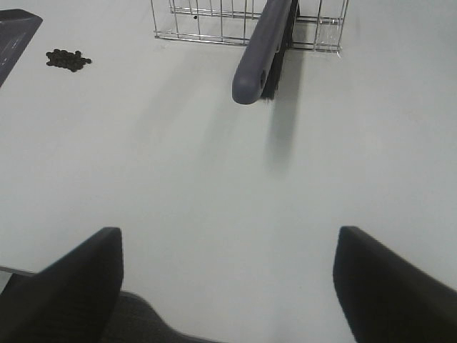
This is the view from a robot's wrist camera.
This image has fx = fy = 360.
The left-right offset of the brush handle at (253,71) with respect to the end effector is 1.1 in right.
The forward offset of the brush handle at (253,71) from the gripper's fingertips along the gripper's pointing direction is 9.0 in.
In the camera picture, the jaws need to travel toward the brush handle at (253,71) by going up.
